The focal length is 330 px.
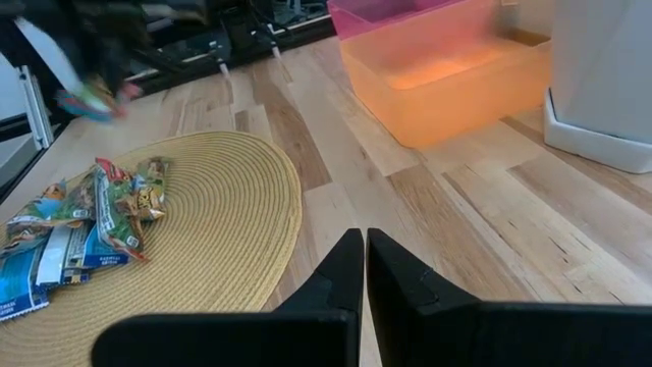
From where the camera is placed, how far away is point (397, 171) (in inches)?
11.78

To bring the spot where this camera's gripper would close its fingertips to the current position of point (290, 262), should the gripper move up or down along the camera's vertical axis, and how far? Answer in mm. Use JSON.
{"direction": "down", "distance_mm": 36}

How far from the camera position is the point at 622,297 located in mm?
178

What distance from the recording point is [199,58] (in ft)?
2.207

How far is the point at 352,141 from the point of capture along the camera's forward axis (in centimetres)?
35.5

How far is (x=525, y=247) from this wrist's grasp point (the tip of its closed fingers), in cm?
15.2

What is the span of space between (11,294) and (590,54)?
1.515ft

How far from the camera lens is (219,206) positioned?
12.46 inches

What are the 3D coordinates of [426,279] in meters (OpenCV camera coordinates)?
(0.018, 0.019, 0.071)

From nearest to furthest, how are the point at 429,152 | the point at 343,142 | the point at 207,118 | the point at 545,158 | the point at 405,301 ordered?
the point at 405,301 → the point at 545,158 → the point at 429,152 → the point at 343,142 → the point at 207,118

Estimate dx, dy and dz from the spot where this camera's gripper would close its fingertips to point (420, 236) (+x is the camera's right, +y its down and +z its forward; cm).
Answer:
(4.7, 1.6, 13.0)

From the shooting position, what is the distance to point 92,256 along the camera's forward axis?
0.275 meters

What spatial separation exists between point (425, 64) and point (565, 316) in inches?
18.54

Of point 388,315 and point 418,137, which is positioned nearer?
point 388,315

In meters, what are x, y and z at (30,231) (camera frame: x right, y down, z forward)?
(-0.268, 0.039, 0.288)

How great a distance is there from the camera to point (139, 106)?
0.597 m

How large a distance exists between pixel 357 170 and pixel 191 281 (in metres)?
0.166

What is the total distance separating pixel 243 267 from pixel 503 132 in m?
0.257

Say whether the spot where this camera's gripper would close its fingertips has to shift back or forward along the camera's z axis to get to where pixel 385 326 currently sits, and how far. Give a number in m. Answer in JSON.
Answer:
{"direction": "back", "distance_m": 0.030}

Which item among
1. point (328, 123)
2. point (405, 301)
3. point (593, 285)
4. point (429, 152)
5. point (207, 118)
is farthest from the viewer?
point (207, 118)

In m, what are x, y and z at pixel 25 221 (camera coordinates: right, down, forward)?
(-0.271, 0.030, 0.287)

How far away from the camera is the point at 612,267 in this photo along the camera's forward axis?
0.628 feet

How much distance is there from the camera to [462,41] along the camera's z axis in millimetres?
463

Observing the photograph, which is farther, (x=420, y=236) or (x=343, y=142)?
(x=343, y=142)

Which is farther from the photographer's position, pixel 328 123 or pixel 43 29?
pixel 328 123

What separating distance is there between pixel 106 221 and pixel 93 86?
111 mm

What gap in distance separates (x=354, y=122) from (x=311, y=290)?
33.1 centimetres
